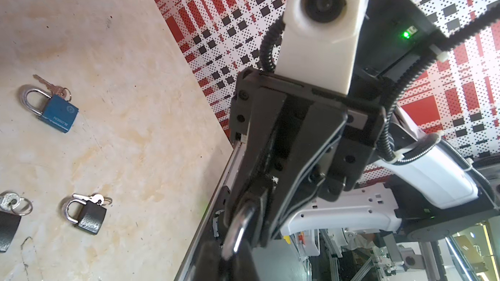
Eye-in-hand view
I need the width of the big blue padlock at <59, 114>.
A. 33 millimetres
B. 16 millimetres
A. 33 millimetres
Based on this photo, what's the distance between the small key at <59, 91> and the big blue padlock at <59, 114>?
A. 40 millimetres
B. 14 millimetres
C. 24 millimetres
A. 40 millimetres
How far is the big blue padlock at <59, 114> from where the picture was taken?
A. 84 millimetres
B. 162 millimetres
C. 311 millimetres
C. 311 millimetres
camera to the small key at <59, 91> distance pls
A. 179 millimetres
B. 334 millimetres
B. 334 millimetres
